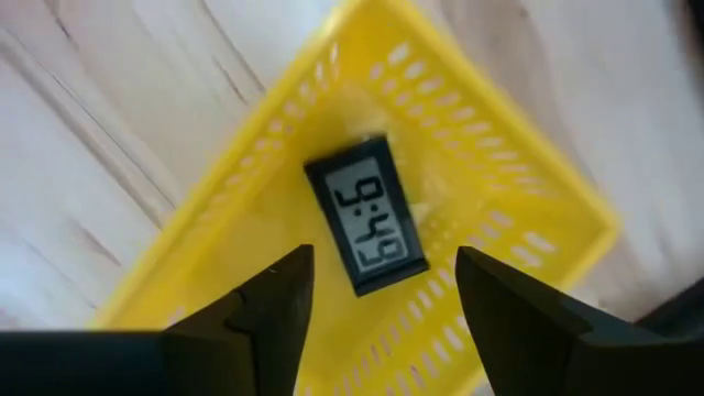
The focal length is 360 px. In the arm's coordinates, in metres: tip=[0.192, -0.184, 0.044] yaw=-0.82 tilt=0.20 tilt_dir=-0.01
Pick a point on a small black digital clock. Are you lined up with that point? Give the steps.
Small black digital clock: at (353, 177)
Where the gripper would land: (364, 224)
Offset right in the image ~ -0.004 m
Offset up in the image ~ 0.020 m
Image right, in the arm's axes = (cos(yaw), sin(yaw)) = (cos(-0.82), sin(-0.82)) = (0.682, -0.731)
Image up, in the arm's axes = (-sin(yaw), cos(yaw)) = (0.731, 0.682)
Move = offset right * image right + offset up * image up = -0.004 * (0.682, -0.731) + 0.020 * (0.731, 0.682) = (0.012, 0.017) m
Goal = tip + move = (0.192, -0.184) + (0.012, 0.017) = (0.204, -0.167) m
Length of the move = sqrt(0.012**2 + 0.017**2) = 0.021 m
Lined up (within 0.02 m)? 0.021 >= 0.02, so no
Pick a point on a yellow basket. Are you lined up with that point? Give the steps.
Yellow basket: at (380, 77)
Where the gripper would land: (364, 224)
Offset right in the image ~ 0.006 m
Offset up in the image ~ 0.059 m
Image right, in the arm's axes = (cos(yaw), sin(yaw)) = (cos(-0.82), sin(-0.82)) = (0.682, -0.731)
Image up, in the arm's axes = (-sin(yaw), cos(yaw)) = (0.731, 0.682)
Move = offset right * image right + offset up * image up = 0.006 * (0.682, -0.731) + 0.059 * (0.731, 0.682) = (0.047, 0.036) m
Goal = tip + move = (0.192, -0.184) + (0.047, 0.036) = (0.239, -0.148) m
Length of the move = sqrt(0.047**2 + 0.036**2) = 0.059 m
Lined up (within 0.02 m)? 0.059 >= 0.02, so no
